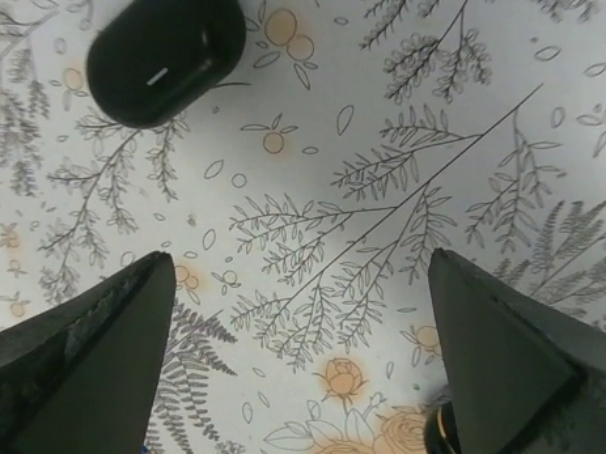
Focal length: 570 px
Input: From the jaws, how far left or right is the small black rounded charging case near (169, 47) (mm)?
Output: 44 left
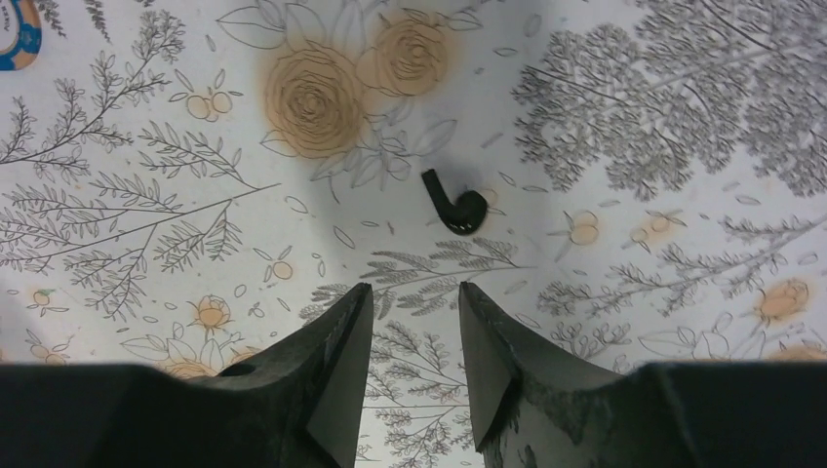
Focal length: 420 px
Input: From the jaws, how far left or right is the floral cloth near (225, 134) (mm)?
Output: 78 left
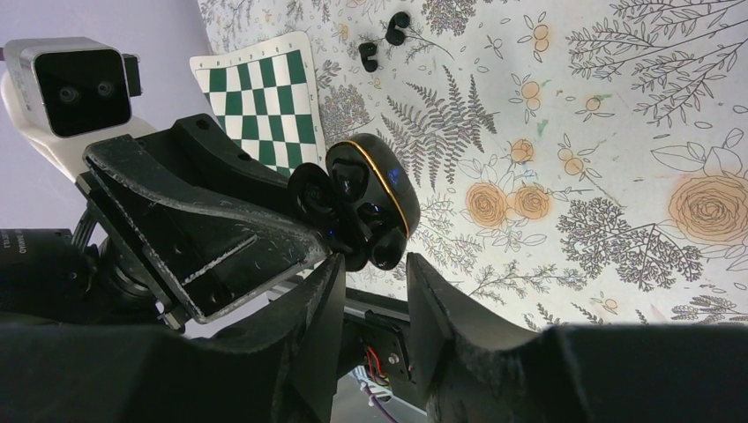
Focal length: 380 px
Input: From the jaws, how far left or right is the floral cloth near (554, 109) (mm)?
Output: 121 right
